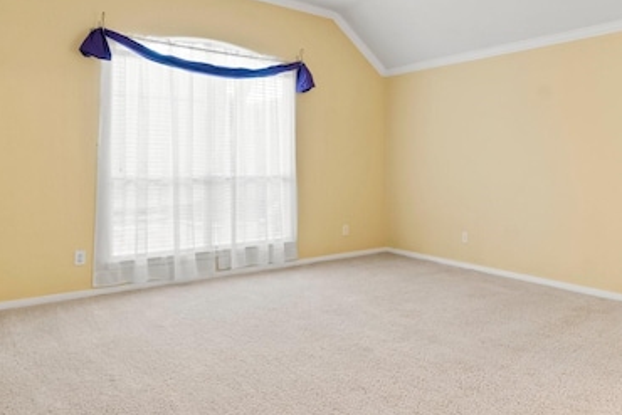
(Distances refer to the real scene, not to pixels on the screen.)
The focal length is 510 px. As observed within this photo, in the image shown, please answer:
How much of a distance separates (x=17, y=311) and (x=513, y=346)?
11.9 ft

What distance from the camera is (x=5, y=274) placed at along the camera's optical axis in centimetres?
436

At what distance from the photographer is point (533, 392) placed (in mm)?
2493

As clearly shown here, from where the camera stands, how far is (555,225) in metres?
4.44

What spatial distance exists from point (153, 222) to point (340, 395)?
9.26 ft

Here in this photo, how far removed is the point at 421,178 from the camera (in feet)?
19.2

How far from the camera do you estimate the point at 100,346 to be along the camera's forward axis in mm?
3484

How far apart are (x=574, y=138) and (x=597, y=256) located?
1057mm

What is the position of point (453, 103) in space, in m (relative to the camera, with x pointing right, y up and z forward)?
(1.58, 1.15, 5.39)

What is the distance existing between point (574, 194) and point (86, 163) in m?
4.20

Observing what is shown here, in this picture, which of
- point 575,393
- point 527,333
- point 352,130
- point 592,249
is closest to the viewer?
point 575,393

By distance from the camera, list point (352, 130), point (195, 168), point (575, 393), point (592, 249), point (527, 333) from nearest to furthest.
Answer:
point (575, 393), point (527, 333), point (592, 249), point (195, 168), point (352, 130)

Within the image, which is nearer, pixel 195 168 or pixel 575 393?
pixel 575 393

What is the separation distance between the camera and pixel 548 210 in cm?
449

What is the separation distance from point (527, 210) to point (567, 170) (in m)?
0.58

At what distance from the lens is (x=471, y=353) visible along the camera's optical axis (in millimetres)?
3036

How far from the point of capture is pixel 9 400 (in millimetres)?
2790

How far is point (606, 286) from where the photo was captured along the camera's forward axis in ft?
13.4

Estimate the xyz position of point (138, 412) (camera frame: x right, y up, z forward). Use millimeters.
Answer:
(-760, -929, 2582)

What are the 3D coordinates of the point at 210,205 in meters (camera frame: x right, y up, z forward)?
(-0.91, 0.03, 5.10)

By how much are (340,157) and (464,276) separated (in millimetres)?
2000

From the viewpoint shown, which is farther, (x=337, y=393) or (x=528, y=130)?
(x=528, y=130)

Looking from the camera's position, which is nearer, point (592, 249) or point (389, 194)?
point (592, 249)
